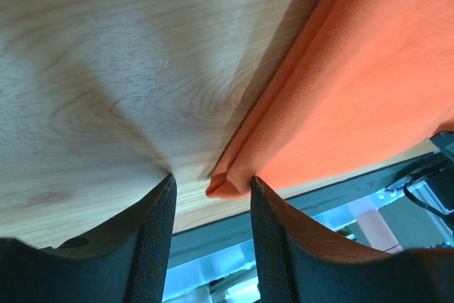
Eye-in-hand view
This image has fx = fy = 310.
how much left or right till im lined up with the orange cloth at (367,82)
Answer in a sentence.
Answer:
The side-to-side move that centers the gripper on the orange cloth at (367,82) is 68 mm right.
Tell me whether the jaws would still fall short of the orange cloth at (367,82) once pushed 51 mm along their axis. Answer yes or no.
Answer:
no
